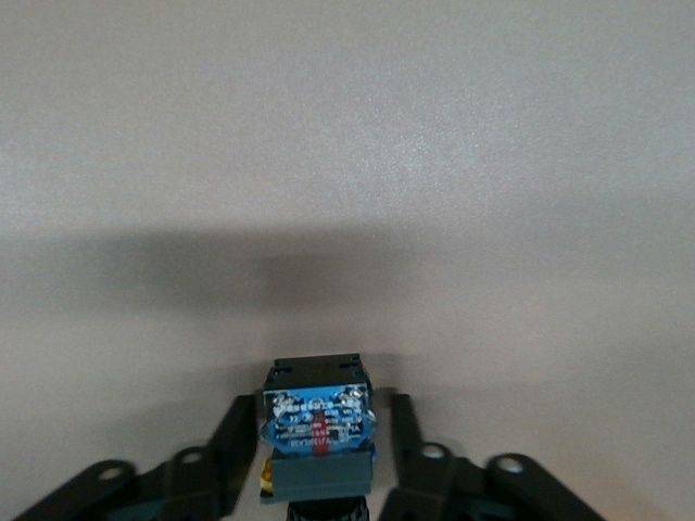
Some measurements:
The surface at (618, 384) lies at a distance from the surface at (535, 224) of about 7.3 centimeters.
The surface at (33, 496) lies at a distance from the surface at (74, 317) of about 7.3 centimeters.
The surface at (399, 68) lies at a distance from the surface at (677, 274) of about 12.9 centimeters.
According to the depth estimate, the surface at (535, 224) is 15.3 centimeters from the camera.
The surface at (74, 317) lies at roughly 15.1 centimeters from the camera.
